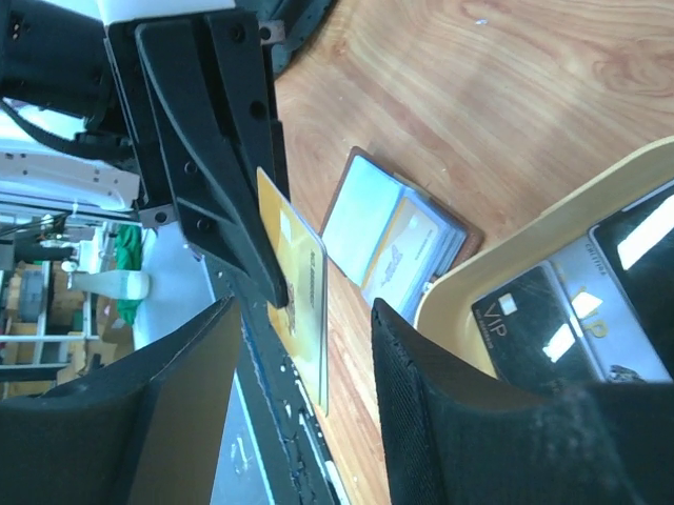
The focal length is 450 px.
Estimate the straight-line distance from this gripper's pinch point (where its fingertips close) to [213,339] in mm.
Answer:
42

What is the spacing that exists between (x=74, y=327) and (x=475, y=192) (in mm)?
4522

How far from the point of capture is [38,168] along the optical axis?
1.599 ft

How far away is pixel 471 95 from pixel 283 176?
0.165 m

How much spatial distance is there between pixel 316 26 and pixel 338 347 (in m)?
0.359

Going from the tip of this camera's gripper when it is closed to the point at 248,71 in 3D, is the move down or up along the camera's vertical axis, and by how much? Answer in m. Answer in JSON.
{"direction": "up", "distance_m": 0.094}

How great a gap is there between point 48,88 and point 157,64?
8.9 centimetres

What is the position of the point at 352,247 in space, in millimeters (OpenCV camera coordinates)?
(13, -4, 393)

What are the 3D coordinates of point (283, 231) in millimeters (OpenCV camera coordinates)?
(-19, -7, 158)

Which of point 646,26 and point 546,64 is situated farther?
point 546,64

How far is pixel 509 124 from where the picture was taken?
0.961ft

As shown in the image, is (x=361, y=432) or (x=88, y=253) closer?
(x=361, y=432)

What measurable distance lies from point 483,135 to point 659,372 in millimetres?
174

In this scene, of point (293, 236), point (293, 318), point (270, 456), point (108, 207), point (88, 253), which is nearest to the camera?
point (293, 236)

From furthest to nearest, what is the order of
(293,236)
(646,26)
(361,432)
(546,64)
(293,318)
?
1. (361,432)
2. (546,64)
3. (646,26)
4. (293,318)
5. (293,236)

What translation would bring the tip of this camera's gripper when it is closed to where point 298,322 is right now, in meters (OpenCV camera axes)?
(-0.003, 0.007, 0.018)

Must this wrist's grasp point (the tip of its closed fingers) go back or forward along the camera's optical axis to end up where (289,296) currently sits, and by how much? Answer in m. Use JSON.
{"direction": "forward", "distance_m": 0.023}

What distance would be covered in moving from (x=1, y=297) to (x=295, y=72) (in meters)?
4.313

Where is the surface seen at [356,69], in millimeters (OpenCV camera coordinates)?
(19, -178, 441)

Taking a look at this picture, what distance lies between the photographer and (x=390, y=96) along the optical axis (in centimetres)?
39.4

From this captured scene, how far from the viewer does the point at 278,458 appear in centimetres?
47.8

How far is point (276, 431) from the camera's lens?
0.487 metres

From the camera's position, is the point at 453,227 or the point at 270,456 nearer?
the point at 453,227

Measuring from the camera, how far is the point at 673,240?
20.4 cm

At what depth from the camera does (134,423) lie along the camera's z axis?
0.219 feet

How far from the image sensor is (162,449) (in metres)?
0.078

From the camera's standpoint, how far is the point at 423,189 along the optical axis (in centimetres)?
34.8
